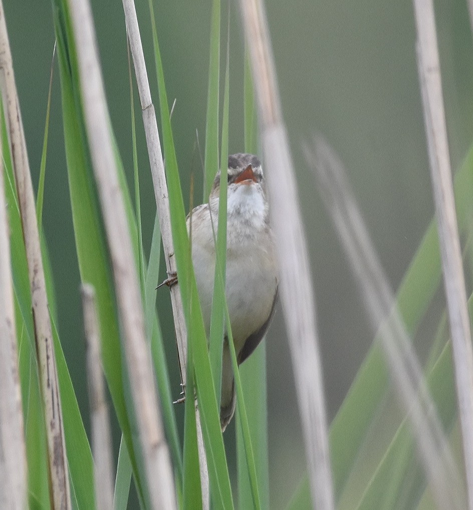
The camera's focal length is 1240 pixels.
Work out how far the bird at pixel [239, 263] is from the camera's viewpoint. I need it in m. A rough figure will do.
0.51

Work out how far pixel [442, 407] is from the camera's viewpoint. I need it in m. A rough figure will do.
0.35

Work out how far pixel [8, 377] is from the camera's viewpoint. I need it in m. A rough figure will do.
0.32

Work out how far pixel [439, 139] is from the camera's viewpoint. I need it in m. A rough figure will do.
0.36

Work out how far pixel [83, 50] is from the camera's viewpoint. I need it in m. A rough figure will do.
0.33

